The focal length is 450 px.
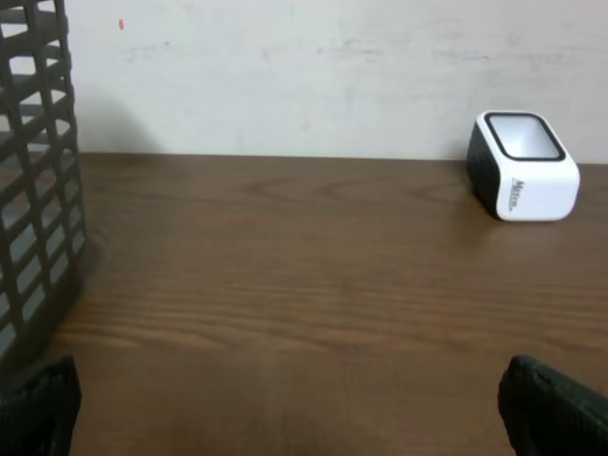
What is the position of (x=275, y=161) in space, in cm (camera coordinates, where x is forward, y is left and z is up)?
(60.7, 4.0, 9.1)

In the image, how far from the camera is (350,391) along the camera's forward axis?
294 mm

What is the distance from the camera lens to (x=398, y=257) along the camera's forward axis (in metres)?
0.429

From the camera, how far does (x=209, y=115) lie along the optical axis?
561mm

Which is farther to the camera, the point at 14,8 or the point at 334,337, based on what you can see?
the point at 334,337

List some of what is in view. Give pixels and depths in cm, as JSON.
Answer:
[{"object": "scanner", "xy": [523, 168], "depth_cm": 44.4}]

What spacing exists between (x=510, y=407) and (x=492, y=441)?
20.8 cm

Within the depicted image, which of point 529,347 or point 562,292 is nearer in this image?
point 529,347

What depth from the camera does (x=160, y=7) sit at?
1.607 ft

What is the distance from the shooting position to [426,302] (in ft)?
1.230

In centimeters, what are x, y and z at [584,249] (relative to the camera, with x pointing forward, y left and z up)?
(45.4, -28.1, -2.1)

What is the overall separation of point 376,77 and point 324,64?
6.5 cm

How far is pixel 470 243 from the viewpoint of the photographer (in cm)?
45.4

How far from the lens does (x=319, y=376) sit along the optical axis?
30.2cm

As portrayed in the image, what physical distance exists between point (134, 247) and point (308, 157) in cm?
28.1

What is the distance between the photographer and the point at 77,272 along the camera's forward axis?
1.166 ft

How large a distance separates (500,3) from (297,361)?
456mm
